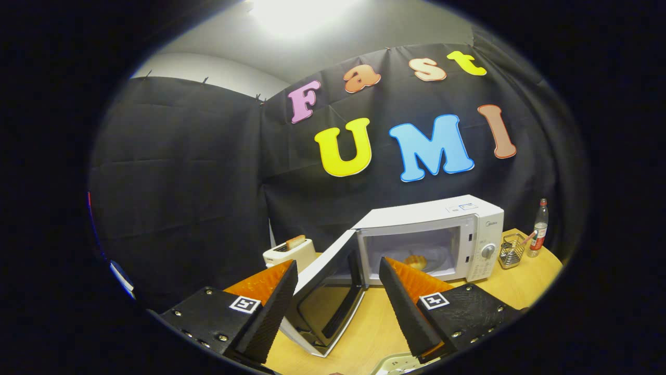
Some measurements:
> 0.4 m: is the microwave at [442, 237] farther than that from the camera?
yes
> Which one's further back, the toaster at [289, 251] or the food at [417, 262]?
toaster
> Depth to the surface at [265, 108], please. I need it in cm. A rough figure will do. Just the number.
106
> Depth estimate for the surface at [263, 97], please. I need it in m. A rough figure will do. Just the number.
1.13
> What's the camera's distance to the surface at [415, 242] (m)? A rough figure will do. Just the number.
0.58
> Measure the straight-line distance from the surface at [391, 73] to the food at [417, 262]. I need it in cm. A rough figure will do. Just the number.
101
